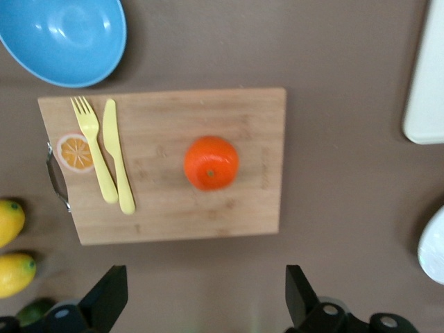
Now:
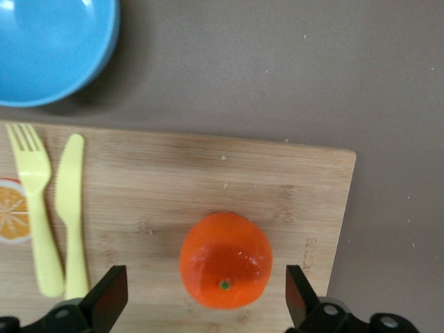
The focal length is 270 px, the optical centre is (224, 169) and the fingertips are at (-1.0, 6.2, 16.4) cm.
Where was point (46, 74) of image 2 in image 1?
[88, 64]
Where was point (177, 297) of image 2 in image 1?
[186, 195]
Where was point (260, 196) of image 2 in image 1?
[228, 124]
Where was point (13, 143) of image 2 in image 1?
[75, 109]
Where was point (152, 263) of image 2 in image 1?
[168, 176]
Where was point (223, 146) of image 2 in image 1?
[201, 95]
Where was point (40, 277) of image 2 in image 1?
[102, 191]
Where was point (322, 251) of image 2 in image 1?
[273, 155]
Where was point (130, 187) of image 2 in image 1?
[147, 129]
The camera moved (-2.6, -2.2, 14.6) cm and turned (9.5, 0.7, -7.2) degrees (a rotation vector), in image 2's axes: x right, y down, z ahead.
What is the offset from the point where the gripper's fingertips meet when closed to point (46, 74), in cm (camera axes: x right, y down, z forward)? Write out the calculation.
In image 1: (88, 64)
Lens distortion: small
Without the rotation = (88, 64) rotated by (-9.5, -0.7, 7.2) degrees = (102, 97)
Shift in x = 102 - 46 = 56 px
Pixels from centre = 102 - 224 = -122 px
Depth = (focal length × move right - pixels from centre × move ahead) / shift = (270 × (-2.6) - (-122) × 14.6) / 56 = (-702 - (-1781.2)) / 56 = 1079.2 / 56 = 19.3 cm
Right of the camera ≈ -12.9 cm
Down from the camera ≈ -6.9 cm
Offset = (right, down, depth) - fingertips = (-12.9, -6.9, 19.3) - (-1.0, 6.2, 16.4) = (-11.9, -13.1, 2.9) cm
Is that point where the fingertips would close? no
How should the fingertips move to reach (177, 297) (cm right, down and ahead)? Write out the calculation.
In image 1: (186, 195)
Lens distortion: small
Without the rotation = (186, 195) rotated by (-9.5, -0.7, 7.2) degrees = (176, 236)
Shift in y = 236 - 297 = -61 px
Pixels from centre = 236 - 169 = 67 px
Depth = (focal length × move down - pixels from centre × move ahead) / shift = (270 × (-2.2) - 67 × 14.6) / (-61) = (-594 - 978.2) / (-61) = -1572.2 / (-61) = 25.8 cm
Right of the camera = (x - centre x) × depth / focal length = (177 - 224) × 25.8 / 270 = -4.5 cm
Down from the camera = (y - centre y) × depth / focal length = (297 - 169) × 25.8 / 270 = 12.2 cm
Offset = (right, down, depth) - fingertips = (-4.5, 12.2, 25.8) - (-1.0, 6.2, 16.4) = (-3.5, 6.0, 9.4) cm
Is that point where the fingertips would close? no
